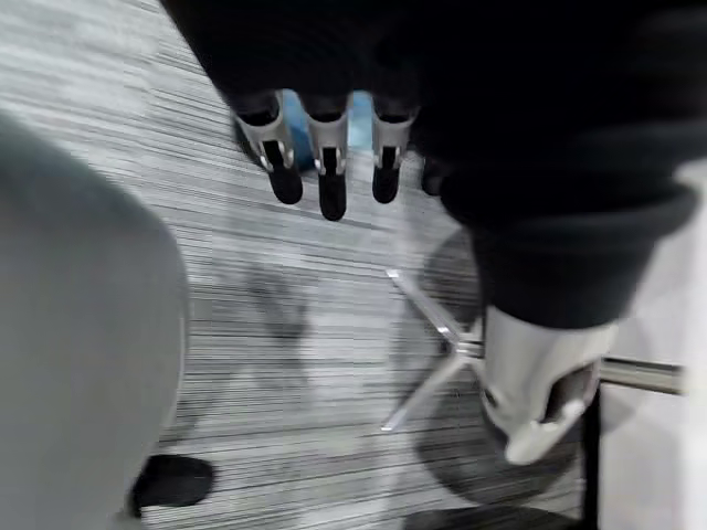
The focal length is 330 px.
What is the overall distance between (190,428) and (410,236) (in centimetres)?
53.0

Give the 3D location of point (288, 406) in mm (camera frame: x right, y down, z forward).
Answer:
(-131, 232, 587)

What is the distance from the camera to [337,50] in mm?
62

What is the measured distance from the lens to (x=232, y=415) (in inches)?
21.54

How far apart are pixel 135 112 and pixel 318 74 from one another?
60.4cm

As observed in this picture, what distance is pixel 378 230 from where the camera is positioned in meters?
0.688

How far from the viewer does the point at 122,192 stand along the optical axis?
0.172 m

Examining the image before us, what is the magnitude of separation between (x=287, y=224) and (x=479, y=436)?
2.067 feet

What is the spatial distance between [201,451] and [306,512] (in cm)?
21.8

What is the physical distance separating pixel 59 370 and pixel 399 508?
0.714 m

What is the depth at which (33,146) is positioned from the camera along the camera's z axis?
138 mm

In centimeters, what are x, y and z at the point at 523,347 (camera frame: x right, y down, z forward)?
(3.2, 1.4, 6.6)

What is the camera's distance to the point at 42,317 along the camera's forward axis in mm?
116

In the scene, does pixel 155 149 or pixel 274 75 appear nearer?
pixel 274 75

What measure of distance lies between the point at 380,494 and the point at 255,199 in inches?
23.74

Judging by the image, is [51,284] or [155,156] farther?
[155,156]

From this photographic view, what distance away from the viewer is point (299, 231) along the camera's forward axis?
0.617 metres

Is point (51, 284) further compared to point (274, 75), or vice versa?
point (51, 284)

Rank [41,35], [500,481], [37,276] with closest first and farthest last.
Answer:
[37,276]
[41,35]
[500,481]

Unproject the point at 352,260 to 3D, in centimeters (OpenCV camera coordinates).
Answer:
(-2.0, -2.9, 66.0)

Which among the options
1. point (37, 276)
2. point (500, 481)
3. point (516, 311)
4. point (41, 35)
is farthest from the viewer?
point (500, 481)

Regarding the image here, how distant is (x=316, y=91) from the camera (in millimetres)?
76

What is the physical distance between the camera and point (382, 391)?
66.6 centimetres
